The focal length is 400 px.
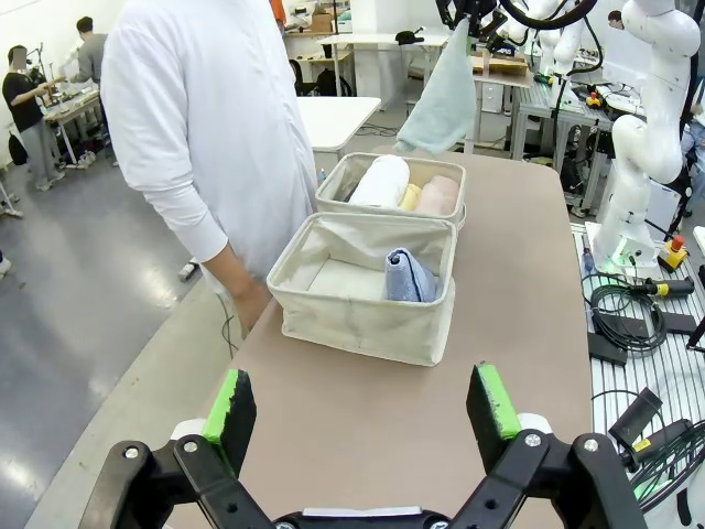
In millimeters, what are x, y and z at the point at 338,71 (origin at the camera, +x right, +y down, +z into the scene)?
(-118, -1905, 3518)

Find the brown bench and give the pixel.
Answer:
[530,288]

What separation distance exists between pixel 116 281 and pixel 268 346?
6.688ft

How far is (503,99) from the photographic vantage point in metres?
3.35

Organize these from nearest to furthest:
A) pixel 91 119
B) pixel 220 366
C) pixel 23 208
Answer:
pixel 220 366
pixel 23 208
pixel 91 119

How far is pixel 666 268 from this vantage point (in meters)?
0.92

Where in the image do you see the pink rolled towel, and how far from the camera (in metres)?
(437, 196), 0.808 metres

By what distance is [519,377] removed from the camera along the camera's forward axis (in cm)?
58.5

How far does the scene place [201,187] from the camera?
27.69 inches

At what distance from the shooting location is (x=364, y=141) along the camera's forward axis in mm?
3602

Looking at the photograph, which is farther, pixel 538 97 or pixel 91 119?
pixel 91 119

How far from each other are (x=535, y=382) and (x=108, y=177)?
13.235ft

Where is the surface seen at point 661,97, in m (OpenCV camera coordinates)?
(0.708, -0.392, 0.649)

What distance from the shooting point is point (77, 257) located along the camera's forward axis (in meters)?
2.44

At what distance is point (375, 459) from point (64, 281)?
8.702 feet

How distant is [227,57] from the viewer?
1.999 ft

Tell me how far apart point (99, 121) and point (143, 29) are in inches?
187.93

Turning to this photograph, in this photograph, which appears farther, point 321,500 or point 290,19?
point 290,19

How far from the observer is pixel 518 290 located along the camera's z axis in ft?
2.40
